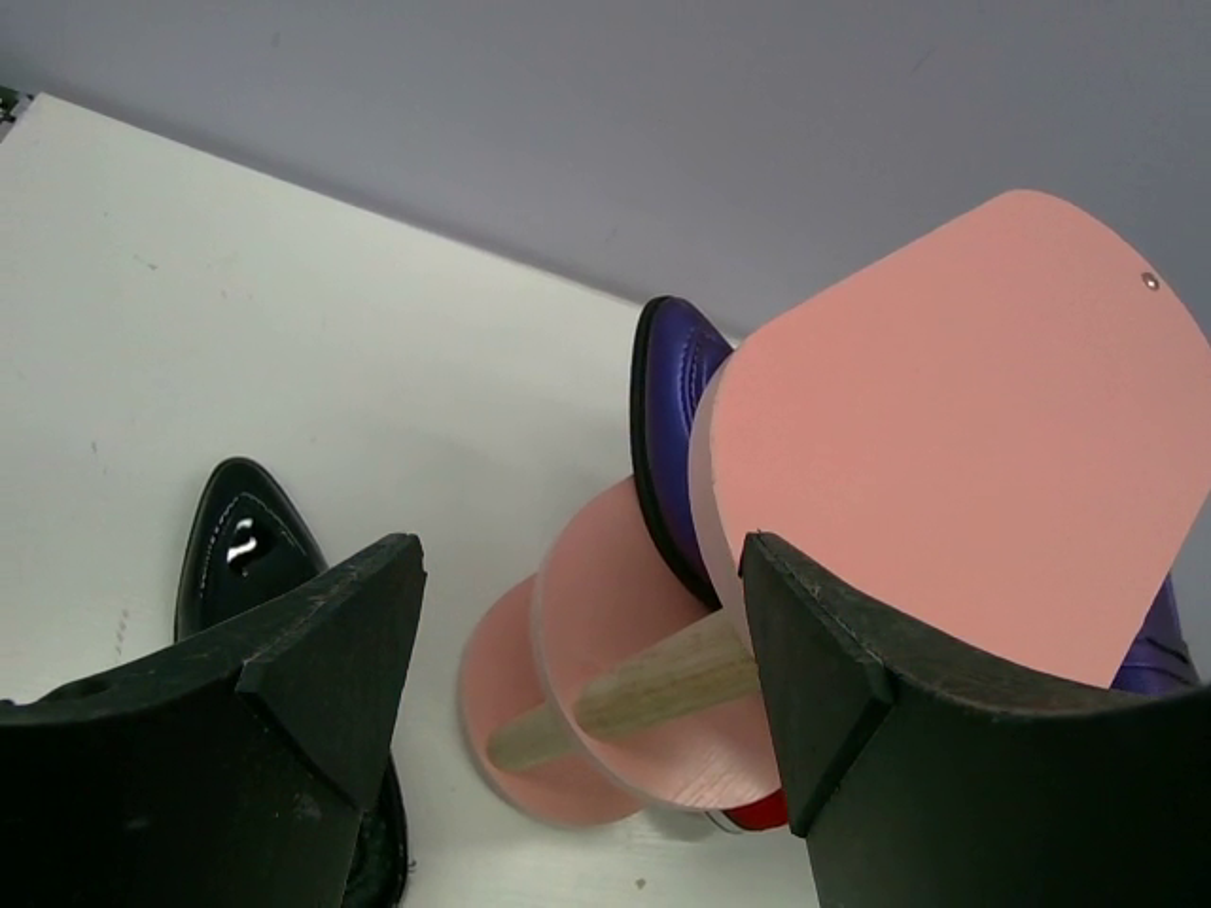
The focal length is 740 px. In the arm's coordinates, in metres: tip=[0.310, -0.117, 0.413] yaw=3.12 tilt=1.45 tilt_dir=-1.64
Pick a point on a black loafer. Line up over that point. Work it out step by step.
Black loafer: pixel (250, 549)
Where the gripper would land: (341, 794)
Error right in the picture: about -0.084 m
Error up in the picture: about 0.129 m
Picture right, in the arm's axes = (cos(yaw), sin(yaw)) = (cos(3.12), sin(3.12)) = (-1.000, 0.022)
Picture up, in the arm's axes = (-sin(yaw), cos(yaw)) = (-0.022, -1.000)
Move = error right * picture right + error up * picture up = -0.084 * (-1.000, 0.022) + 0.129 * (-0.022, -1.000) = (0.081, -0.131) m
Goal = tip + move = (0.310, -0.117) + (0.081, -0.131) = (0.391, -0.248) m
Length of the move = sqrt(0.081^2 + (-0.131)^2) = 0.154 m
Already lined up (within 0.02 m)? 0.154 >= 0.02, so no
